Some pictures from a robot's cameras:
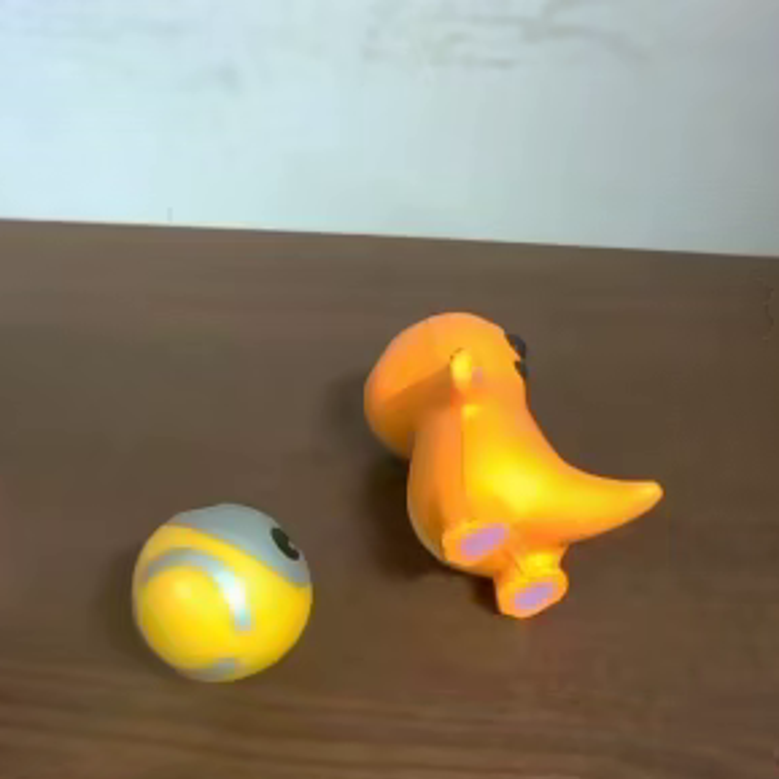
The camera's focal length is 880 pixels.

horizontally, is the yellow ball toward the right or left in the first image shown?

left

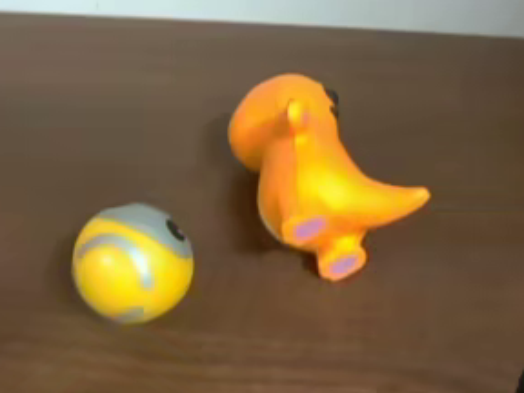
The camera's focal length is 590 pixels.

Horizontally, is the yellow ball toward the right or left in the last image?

left

